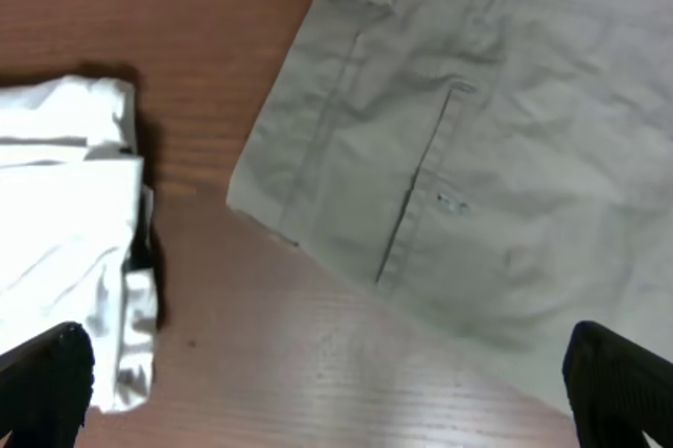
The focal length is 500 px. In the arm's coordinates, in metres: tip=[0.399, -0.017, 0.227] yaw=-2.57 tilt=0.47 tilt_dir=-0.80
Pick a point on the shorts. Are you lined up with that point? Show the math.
Shorts: at (561, 126)
Spot straight below the gripper: (352, 226)
Error right in the picture ≈ 0.132 m
Error up in the picture ≈ 0.067 m
Picture right, in the arm's axes = (cos(yaw), sin(yaw)) = (cos(-2.57), sin(-2.57)) = (-0.841, -0.541)
Picture up, in the arm's axes = (-sin(yaw), cos(yaw)) = (0.541, -0.841)
Move = error right × picture right + error up × picture up = 0.132 × (-0.841, -0.541) + 0.067 × (0.541, -0.841) = (-0.075, -0.128) m
New position = tip + move = (0.399, -0.017) + (-0.075, -0.128) = (0.324, -0.145) m
Distance to move = √((-0.075)² + (-0.128)²) = 0.148 m
Lined up (within 0.02 m)? 0.148 ≥ 0.02, so no
